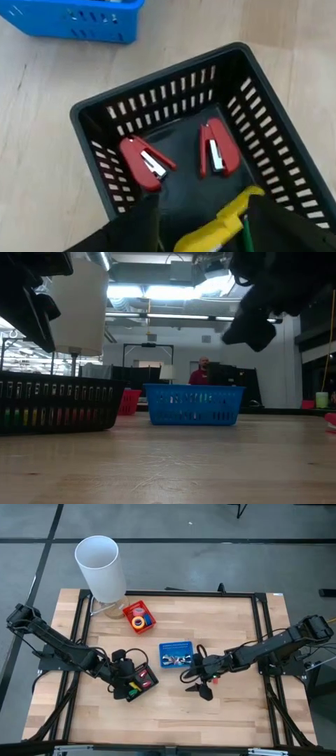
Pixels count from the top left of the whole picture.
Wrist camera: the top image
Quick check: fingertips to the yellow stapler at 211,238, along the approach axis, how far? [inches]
2.3

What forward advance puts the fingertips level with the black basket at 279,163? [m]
0.073

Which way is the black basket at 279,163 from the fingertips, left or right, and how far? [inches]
2.2 to the right

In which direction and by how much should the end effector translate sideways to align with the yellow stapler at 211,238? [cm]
1.2 to the right

